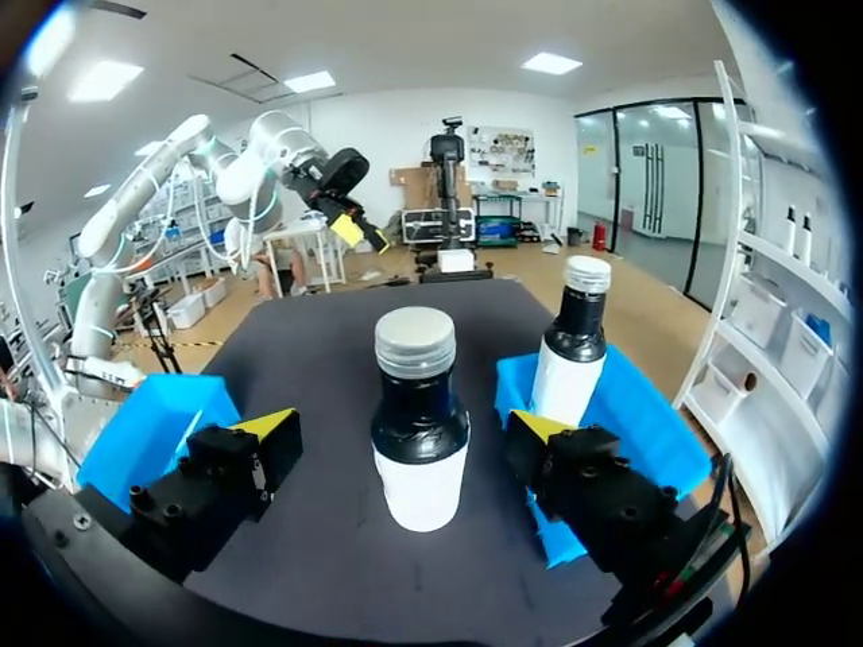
How wide is the grey bottle cap at (414, 337), for grasping purposes (millimeters)? Number only.
=> 37
The grey bottle cap at (414, 337) is how far from the camera (millimeters)? Number only.
=> 130
